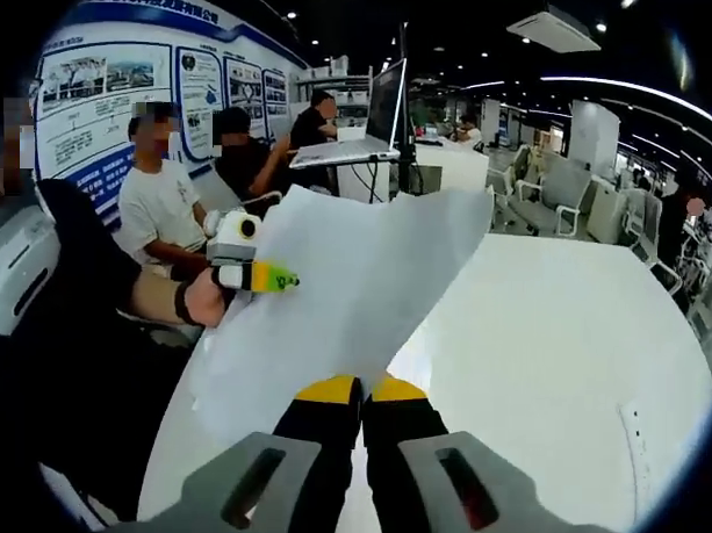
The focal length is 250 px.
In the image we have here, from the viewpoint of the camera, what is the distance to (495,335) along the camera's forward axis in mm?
275

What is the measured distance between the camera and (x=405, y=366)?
25.1 cm

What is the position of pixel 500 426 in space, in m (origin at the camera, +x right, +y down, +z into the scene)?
(0.144, 0.162, 0.174)

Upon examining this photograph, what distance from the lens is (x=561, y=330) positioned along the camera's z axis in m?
0.260

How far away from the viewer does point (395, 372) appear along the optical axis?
0.809ft

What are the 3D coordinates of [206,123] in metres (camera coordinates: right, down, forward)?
(-1.342, -1.271, 1.601)

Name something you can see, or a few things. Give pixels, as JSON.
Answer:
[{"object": "stand", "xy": [402, 152]}, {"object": "white table", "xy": [568, 332]}]

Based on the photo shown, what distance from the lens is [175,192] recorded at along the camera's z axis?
827 millimetres

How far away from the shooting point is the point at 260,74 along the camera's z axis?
2333 millimetres

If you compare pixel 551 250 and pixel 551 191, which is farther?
pixel 551 191

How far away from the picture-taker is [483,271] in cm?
38.9

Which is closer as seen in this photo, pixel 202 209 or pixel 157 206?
pixel 157 206

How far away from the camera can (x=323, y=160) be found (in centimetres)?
54.0

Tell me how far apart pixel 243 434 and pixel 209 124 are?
2.407 metres

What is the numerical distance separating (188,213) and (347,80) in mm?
4348

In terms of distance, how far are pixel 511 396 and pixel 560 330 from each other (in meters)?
0.155

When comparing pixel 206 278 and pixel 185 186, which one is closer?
pixel 206 278

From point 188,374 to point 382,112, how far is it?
0.729 metres
